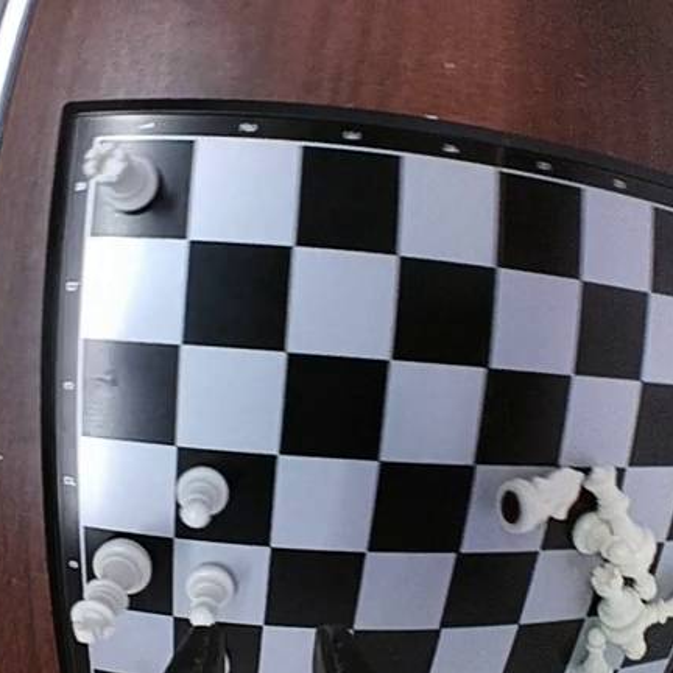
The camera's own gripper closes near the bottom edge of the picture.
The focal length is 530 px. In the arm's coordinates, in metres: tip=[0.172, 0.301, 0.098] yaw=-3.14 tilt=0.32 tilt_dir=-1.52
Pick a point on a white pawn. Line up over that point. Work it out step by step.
White pawn: pixel (125, 175)
Where the gripper would land: (271, 521)
Gap right in the image ≈ -0.038 m
Gap up in the image ≈ 0.105 m
Image right, in the arm's axes = (cos(yaw), sin(yaw)) = (cos(-3.14), sin(-3.14)) = (-1.000, -0.002)
Image up, in the arm's axes = (-sin(yaw), cos(yaw)) = (0.002, -1.000)
Move = gap right × image right + gap up × image up = -0.038 × (-1.000, -0.002) + 0.105 × (0.002, -1.000) = (0.038, -0.105) m
New position = tip + move = (0.172, 0.301) + (0.038, -0.105) = (0.210, 0.196) m
Length of the move = √(0.038² + (-0.105)²) = 0.112 m
Already lined up (within 0.02 m)? 0.112 ≥ 0.02, so no
